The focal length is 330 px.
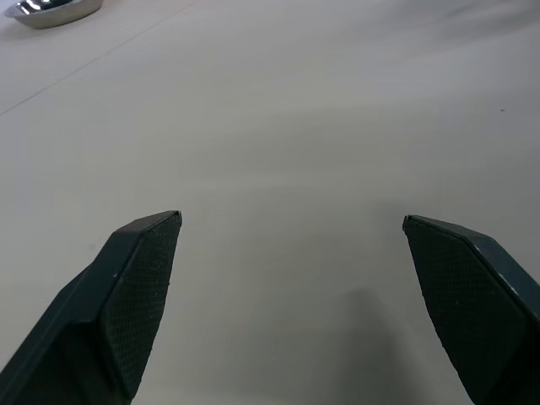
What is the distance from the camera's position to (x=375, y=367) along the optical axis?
9.8 cm

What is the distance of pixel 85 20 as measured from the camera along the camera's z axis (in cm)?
46.7

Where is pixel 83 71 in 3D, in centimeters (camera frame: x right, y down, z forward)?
(-18.8, -13.4, 33.3)

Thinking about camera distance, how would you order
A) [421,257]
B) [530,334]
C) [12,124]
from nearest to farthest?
1. [530,334]
2. [421,257]
3. [12,124]

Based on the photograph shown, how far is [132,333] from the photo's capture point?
2.61 inches

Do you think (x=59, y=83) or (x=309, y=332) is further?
(x=59, y=83)

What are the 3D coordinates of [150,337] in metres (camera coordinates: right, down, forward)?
(-0.027, 0.030, 0.075)

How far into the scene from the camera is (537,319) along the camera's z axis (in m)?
0.056

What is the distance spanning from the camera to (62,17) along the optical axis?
44.3cm

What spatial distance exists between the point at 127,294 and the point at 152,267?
1.3 centimetres

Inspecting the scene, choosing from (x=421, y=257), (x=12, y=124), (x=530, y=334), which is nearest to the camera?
(x=530, y=334)

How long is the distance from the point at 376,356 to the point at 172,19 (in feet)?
1.374

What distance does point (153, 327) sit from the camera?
0.076 m

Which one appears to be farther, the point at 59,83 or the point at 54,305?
the point at 59,83

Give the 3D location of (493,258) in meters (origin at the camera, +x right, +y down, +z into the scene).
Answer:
(0.046, 0.011, 0.068)

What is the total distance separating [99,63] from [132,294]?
351 mm

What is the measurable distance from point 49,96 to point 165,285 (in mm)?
308

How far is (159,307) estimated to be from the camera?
0.264 feet

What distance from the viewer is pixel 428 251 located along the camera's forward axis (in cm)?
8.8

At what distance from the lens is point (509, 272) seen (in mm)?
64

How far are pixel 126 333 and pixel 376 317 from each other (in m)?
0.077

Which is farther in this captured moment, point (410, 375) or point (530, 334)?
point (410, 375)
